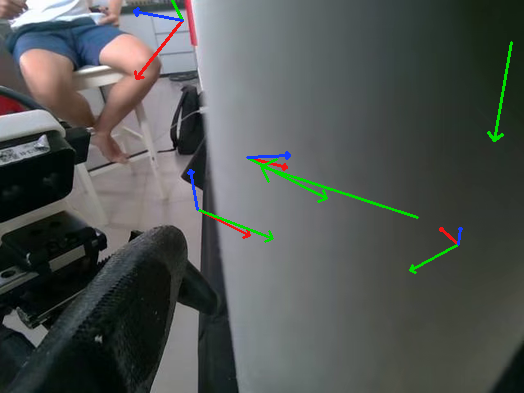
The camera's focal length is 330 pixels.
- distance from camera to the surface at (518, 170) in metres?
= 0.090
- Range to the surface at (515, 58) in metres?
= 0.082
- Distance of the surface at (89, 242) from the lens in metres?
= 0.190
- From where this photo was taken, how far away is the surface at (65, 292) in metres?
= 0.186
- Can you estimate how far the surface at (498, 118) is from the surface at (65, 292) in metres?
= 0.213
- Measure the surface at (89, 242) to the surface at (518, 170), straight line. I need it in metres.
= 0.200
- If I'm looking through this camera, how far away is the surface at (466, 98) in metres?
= 0.088
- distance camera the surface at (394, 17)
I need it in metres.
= 0.092
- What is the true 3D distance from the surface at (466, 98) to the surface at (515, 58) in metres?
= 0.013
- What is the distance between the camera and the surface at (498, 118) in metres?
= 0.087
